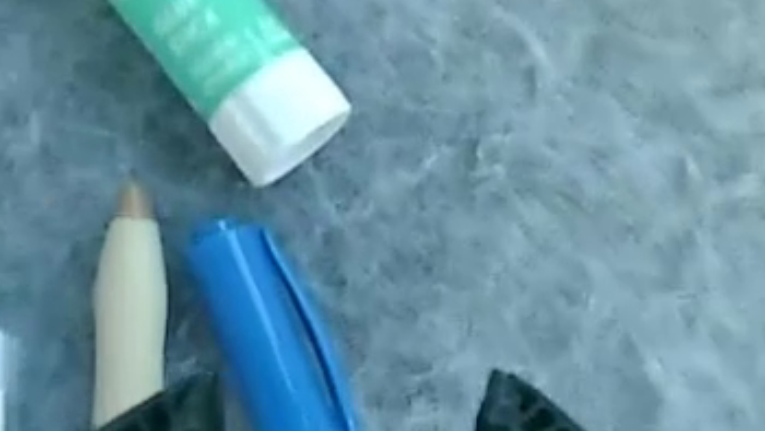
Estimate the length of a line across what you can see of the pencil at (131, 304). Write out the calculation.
Physical size: about 1.1 cm
Endpoints: (95, 304), (167, 304)
Size in the image = 167 - 95 = 72 px
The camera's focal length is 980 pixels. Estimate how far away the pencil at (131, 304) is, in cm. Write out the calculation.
Depth = focal length * physical size / size in the image = 980 * 1.1 / 72 = 15.0 cm
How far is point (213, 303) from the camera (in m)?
0.16
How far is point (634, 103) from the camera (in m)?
0.18
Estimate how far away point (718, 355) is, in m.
0.17
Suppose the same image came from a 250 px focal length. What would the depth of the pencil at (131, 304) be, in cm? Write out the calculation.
Depth = focal length * physical size / size in the image = 250 * 1.1 / 72 = 3.8 cm
